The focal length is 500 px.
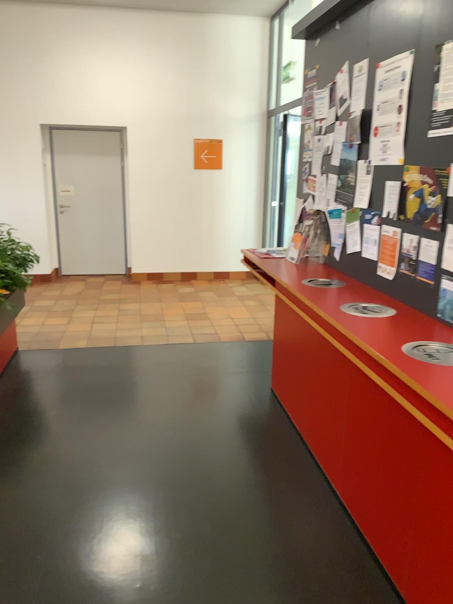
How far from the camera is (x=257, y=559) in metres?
2.13

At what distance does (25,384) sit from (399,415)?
2884 mm

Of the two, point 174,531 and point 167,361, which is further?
point 167,361

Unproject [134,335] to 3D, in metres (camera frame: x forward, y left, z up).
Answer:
(4.87, 0.88, -0.38)

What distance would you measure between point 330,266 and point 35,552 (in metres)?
2.51

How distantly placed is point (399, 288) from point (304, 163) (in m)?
1.74

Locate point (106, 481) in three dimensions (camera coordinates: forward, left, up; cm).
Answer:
(263, 62, -97)

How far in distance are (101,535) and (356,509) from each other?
114 centimetres

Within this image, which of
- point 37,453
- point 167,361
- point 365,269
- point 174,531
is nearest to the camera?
point 174,531

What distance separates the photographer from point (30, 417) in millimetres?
3285

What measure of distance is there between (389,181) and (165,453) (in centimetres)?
199

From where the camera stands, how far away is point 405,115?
2.58 m

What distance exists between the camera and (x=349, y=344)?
2266 mm

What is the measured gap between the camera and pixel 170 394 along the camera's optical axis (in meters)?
3.65

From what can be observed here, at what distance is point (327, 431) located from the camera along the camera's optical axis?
2.57 metres

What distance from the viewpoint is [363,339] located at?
2189 millimetres

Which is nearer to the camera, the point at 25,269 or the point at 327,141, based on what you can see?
the point at 327,141

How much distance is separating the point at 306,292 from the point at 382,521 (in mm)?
1333

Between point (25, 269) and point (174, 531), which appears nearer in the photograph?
point (174, 531)

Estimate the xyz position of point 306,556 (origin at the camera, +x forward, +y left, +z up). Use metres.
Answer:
(2.14, -0.35, -1.11)

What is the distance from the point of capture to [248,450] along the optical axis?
116 inches

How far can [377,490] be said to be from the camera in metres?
2.04

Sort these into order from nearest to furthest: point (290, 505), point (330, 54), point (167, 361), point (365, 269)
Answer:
point (290, 505) → point (365, 269) → point (330, 54) → point (167, 361)
